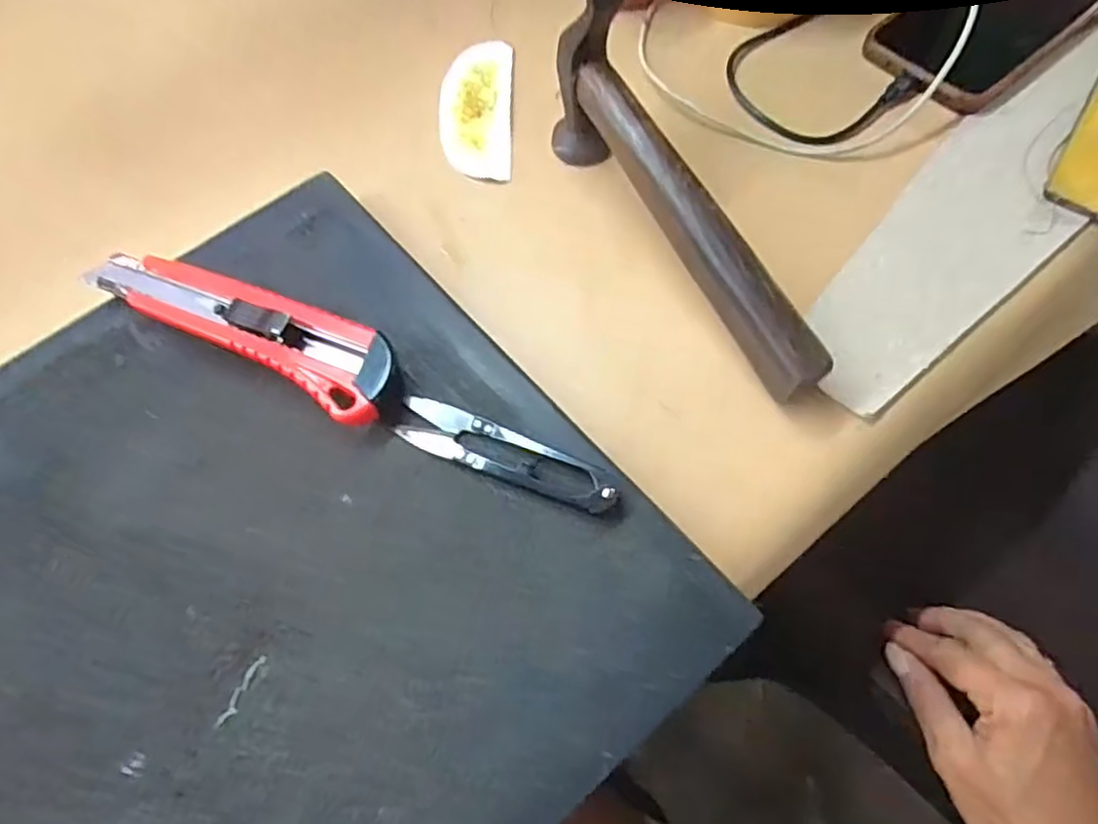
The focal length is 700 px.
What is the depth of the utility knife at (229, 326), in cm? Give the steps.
Opposite edges: (107, 259), (383, 410)
True size parallel to the image plane: about 13.7 cm
Size in pixels = sqrt((383 - 107)^2 + (410 - 259)^2) = 315 px
Depth = focal length * true size / size in pixels = 700 * 13.7 / 315 = 30.4 cm
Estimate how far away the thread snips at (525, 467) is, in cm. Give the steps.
Opposite edges: (401, 423), (616, 508)
True size parallel to the image plane: about 9.2 cm
Size in pixels = sqrt((616 - 401)^2 + (508 - 423)^2) = 231 px
Depth = focal length * true size / size in pixels = 700 * 9.2 / 231 = 27.9 cm
